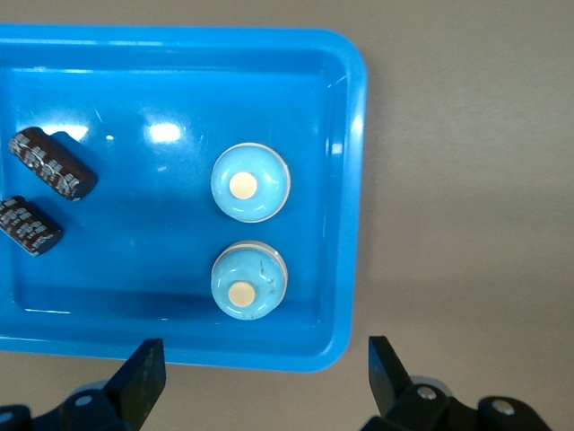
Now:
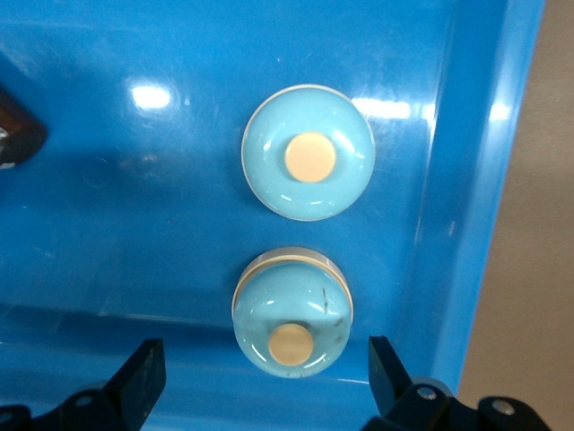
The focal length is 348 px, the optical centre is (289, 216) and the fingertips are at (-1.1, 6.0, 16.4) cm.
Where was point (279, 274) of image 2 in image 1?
[236, 255]
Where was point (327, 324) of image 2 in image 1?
[263, 282]
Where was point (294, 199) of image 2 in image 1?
[242, 210]
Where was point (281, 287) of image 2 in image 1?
[236, 262]
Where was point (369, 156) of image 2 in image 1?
[283, 181]
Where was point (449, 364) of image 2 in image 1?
[344, 309]
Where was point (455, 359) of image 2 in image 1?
[346, 306]
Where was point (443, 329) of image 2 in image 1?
[337, 286]
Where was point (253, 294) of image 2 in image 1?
[220, 267]
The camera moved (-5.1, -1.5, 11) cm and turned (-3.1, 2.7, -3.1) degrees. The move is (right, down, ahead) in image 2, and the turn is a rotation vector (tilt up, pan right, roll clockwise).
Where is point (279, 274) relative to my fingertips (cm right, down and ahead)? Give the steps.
Same point in image 1: (236, 255)
Lens distortion: small
Corrected for the turn = (236, 255) rotated by (3.1, -2.7, 3.1) degrees = (218, 233)
Parallax in x = 218 − 279 = -61 px
Pixels from centre = 218 − 289 = -71 px
Depth = (focal length × move right − pixels from centre × move ahead) ÷ parallax = (348 × (-5.1) − (-71) × 11) ÷ (-61) = (-1774.8 − (-781)) ÷ (-61) = -993.8 ÷ (-61) = 16.3 cm
Right of the camera = (x − centre x) × depth ÷ focal length = (279 − 289) × 16.3 ÷ 348 = -0.5 cm
Down from the camera = (y − centre y) × depth ÷ focal length = (274 − 216) × 16.3 ÷ 348 = 2.7 cm
Offset = (right, down, depth) − fingertips = (-0.5, 2.7, 16.3) − (-1.1, 6.0, 16.4) = (0.6, -3.3, -0.1) cm
Between the fingers? no
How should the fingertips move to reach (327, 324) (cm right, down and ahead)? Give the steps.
Same point in image 1: (263, 282)
Lens distortion: small
Corrected for the turn = (263, 282) rotated by (3.1, -2.7, 3.1) degrees = (244, 261)
Parallax in x = 244 − 327 = -83 px
Pixels from centre = 244 − 289 = -45 px
Depth = (focal length × move right − pixels from centre × move ahead) ÷ parallax = (348 × (-5.1) − (-45) × 11) ÷ (-83) = (-1774.8 − (-495)) ÷ (-83) = -1279.8 ÷ (-83) = 15.4 cm
Right of the camera = (x − centre x) × depth ÷ focal length = (327 − 289) × 15.4 ÷ 348 = 1.7 cm
Down from the camera = (y − centre y) × depth ÷ focal length = (324 − 216) × 15.4 ÷ 348 = 4.8 cm
Offset = (right, down, depth) − fingertips = (1.7, 4.8, 15.4) − (-1.1, 6.0, 16.4) = (2.8, -1.2, -1.0) cm
Between the fingers? maybe
